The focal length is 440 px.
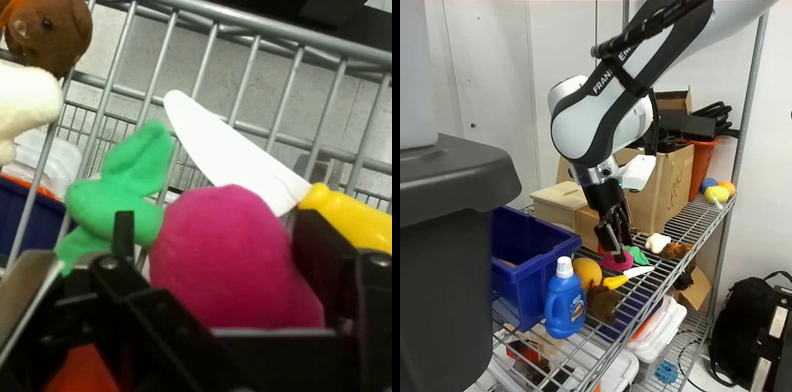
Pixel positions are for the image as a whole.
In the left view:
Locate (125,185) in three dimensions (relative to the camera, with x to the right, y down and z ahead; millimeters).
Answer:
(-32, -5, 192)

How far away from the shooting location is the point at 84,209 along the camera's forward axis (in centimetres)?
18.0

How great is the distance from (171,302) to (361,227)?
120mm

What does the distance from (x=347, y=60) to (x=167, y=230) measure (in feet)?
0.38

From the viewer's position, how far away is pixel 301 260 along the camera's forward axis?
0.17 meters

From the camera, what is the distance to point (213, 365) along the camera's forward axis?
83 millimetres

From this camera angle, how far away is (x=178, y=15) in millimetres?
213

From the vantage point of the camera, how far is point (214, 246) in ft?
0.57

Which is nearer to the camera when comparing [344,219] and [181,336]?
[181,336]

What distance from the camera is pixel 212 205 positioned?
181mm

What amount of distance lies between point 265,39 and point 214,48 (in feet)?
2.47

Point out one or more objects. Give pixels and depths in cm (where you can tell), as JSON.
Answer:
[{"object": "purple plushy", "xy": [231, 261], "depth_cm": 17.1}, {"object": "wire shelf", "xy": [297, 39]}, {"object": "toy knife", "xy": [363, 222], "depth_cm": 19.4}]

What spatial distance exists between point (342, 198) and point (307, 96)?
790 millimetres

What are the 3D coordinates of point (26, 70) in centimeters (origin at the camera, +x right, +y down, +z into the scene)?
(-7.3, -5.5, 18.3)

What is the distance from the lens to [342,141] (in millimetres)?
948

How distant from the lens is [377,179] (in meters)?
0.95

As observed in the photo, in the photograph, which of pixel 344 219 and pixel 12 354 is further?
pixel 344 219

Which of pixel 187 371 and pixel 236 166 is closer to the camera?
pixel 187 371
